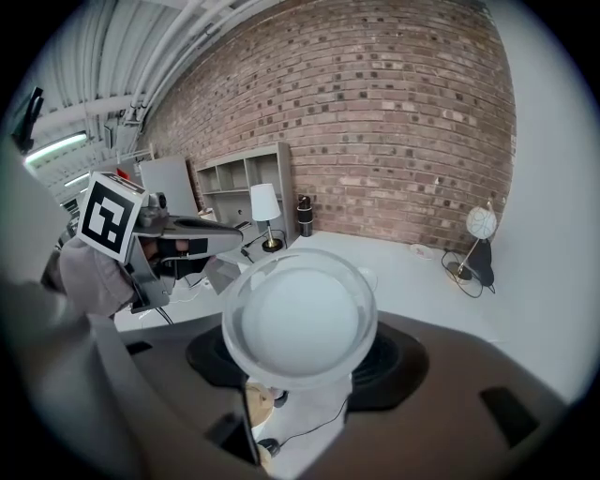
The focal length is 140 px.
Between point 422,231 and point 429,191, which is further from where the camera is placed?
point 422,231

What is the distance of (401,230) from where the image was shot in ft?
2.484

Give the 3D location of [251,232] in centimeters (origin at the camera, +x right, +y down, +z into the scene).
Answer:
(-41.1, -5.6, 105.4)

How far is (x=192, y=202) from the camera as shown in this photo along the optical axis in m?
1.310

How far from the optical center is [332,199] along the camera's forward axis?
848 mm

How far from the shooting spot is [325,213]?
91.0 cm

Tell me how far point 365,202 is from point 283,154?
0.546m

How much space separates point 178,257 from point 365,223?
883 mm

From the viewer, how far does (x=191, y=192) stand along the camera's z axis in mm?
1281

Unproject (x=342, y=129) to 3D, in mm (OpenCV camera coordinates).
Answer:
(200, -580, 629)

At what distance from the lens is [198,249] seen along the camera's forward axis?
0.145 m

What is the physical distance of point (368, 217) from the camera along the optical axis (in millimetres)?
806

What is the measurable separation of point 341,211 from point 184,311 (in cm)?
178.9

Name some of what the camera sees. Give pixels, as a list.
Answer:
- dish [367,278]
- cup [301,322]

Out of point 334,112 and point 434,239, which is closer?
point 334,112

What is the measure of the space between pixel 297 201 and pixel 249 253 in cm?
46.4

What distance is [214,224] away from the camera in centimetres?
18.7

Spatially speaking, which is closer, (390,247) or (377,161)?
(377,161)
